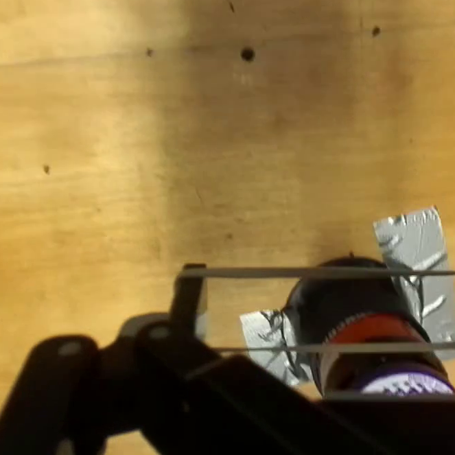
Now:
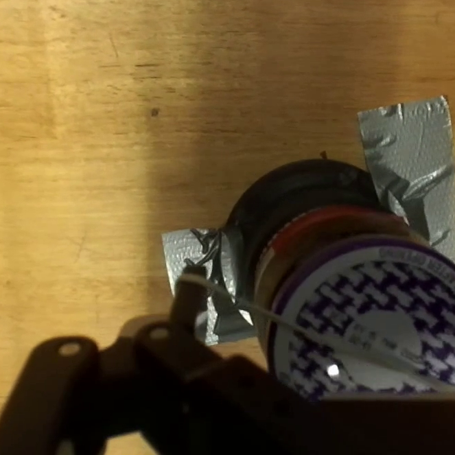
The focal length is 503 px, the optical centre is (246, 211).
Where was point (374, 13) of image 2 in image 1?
[379, 156]
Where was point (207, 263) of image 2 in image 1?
[274, 334]
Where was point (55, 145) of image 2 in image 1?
[162, 263]
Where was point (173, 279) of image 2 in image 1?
[250, 348]
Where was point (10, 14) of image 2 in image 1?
[127, 181]
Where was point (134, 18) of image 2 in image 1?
[212, 176]
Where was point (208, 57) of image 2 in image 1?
[265, 196]
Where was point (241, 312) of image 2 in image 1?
[301, 367]
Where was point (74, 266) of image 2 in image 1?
hidden
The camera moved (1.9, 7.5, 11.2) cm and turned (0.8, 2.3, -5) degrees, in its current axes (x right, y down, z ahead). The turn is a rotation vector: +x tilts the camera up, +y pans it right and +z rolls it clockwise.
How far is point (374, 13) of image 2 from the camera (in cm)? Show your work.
Match in image 1: (379, 156)
Lens distortion: small
With the camera's turn undone = (379, 156) rotated by (-0.8, -2.3, 5) degrees = (361, 174)
Disparity in y = 174 − 13 = 161 px
Pixels from centre = 174 − 211 = -37 px
Depth = (focal length × move down − pixels from centre × move ahead) ÷ disparity = (503 × 7.5 − (-37) × 11.2) ÷ 161 = (3772.5 − (-414.4)) ÷ 161 = 4186.9 ÷ 161 = 26.0 cm
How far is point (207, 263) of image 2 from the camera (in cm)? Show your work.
Match in image 1: (274, 334)
Lens distortion: small
With the camera's turn undone = (274, 334) rotated by (-0.8, -2.3, 5) degrees = (243, 342)
Disparity in y = 342 − 263 = 79 px
Pixels from centre = 342 − 211 = 131 px
Depth = (focal length × move down − pixels from centre × move ahead) ÷ disparity = (503 × 7.5 − 131 × 11.2) ÷ 79 = (3772.5 − 1467.2) ÷ 79 = 2305.3 ÷ 79 = 29.2 cm
